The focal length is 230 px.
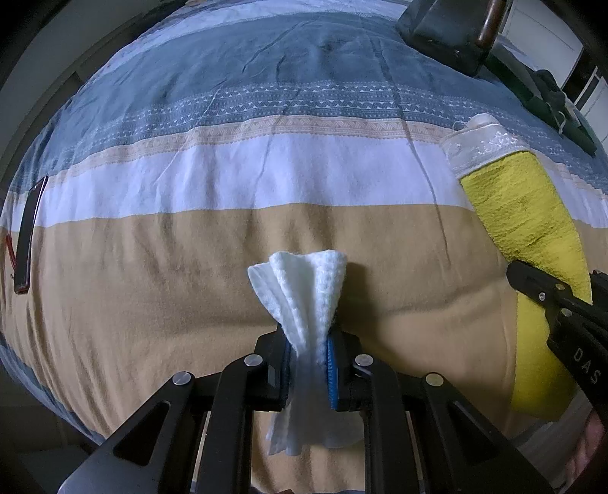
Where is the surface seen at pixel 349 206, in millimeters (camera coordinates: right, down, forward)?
(26, -31, 137)

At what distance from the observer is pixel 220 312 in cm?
12.2

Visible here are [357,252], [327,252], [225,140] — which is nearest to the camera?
[327,252]

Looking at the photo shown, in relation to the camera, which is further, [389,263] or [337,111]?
[337,111]

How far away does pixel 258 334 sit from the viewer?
0.391 ft

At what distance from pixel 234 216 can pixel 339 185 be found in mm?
68

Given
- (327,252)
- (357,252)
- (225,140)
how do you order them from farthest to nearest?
(225,140) > (357,252) > (327,252)

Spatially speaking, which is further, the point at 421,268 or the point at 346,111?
the point at 346,111

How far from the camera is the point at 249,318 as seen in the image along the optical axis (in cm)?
12.1

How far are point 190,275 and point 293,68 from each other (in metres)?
0.214

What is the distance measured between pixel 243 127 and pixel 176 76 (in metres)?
0.165

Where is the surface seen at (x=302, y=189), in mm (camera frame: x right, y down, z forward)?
(-2, -42, 140)

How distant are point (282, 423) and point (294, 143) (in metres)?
0.167

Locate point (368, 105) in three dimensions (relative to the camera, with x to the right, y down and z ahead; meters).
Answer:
(0.053, -0.130, 0.162)

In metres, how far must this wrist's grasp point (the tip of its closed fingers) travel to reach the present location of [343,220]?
0.061

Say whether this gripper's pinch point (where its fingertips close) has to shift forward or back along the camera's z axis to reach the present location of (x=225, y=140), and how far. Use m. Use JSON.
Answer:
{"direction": "forward", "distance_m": 0.024}

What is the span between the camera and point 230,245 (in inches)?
5.22

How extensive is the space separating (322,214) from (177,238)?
9.3 centimetres

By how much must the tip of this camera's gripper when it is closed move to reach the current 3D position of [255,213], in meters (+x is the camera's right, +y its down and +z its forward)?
(-0.030, -0.062, 0.007)

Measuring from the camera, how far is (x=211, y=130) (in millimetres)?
157

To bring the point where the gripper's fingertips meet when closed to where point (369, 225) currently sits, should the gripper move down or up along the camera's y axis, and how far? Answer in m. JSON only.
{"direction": "up", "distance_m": 0.054}

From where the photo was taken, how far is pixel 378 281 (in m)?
0.124

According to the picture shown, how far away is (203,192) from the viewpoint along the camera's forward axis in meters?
0.142

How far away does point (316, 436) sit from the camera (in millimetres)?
84

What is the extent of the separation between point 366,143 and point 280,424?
0.178 meters

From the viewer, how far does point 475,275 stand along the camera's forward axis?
0.396ft

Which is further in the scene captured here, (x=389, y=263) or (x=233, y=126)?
(x=233, y=126)
